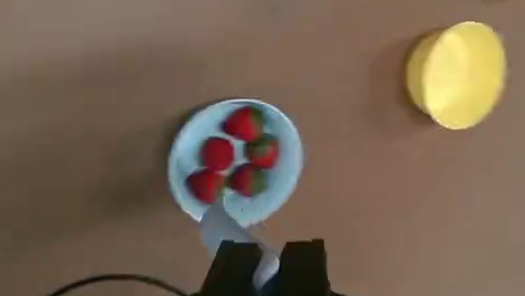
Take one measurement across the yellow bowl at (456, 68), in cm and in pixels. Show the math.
Physical size: about 11.8 cm
Edge pixels: (411, 94), (505, 60)
Apparent size = sqrt((505 - 411)^2 + (94 - 60)^2) = 100 px
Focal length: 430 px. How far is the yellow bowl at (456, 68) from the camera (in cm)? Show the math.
Distance from the camera = focal length * physical size / apparent size = 430 * 11.8 / 100 = 50.7 cm
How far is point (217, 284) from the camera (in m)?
0.118
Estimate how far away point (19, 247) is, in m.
0.358
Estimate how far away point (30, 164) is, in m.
0.347
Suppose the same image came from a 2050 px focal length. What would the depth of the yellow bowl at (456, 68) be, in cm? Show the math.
Distance from the camera = focal length * physical size / apparent size = 2050 * 11.8 / 100 = 241.9 cm
